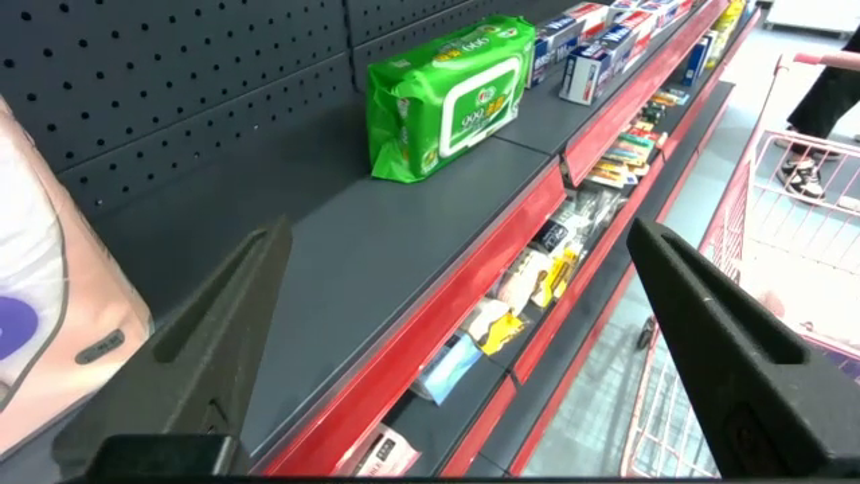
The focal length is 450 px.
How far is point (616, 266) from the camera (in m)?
1.39
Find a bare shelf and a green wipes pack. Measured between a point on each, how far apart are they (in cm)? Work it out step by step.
Bare shelf: at (403, 235), depth ~ 38.3 cm
Green wipes pack: at (445, 94), depth ~ 38.9 cm
Offset across the image ~ 12.9 cm
Depth offset = 38.9 - 38.3 = 0.6 cm
Straight-line distance = sqrt(offset across the image**2 + depth offset**2) = sqrt(12.9**2 + 0.6**2) = 12.9 cm
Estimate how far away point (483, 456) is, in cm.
101.1
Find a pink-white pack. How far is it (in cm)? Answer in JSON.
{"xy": [54, 297], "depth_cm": 24.0}
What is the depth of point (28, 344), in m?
0.24
